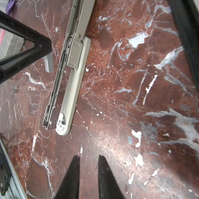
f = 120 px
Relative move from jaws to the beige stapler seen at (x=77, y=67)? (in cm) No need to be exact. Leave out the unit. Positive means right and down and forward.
[-1, -3, 12]

